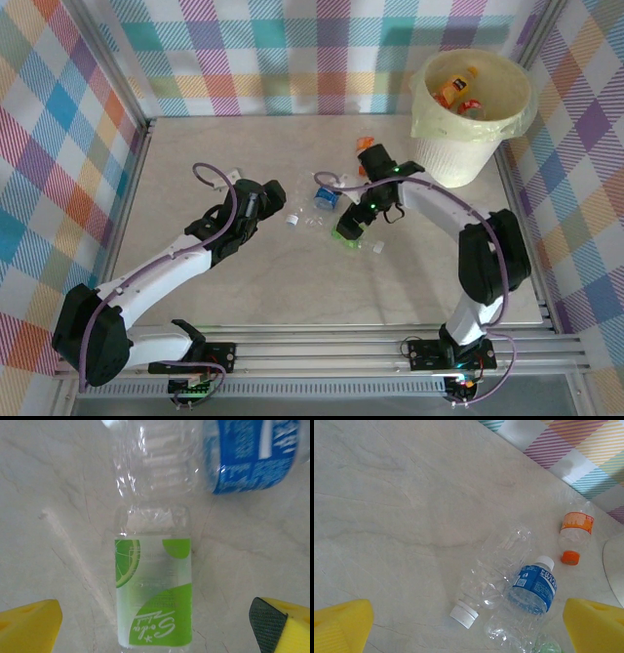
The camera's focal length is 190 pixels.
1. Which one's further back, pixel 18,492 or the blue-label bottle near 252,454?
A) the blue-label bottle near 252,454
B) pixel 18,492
B
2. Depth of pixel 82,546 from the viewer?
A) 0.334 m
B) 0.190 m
B
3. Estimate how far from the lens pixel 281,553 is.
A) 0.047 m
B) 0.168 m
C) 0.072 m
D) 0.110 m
B
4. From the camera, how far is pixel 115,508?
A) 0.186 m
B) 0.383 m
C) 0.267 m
A
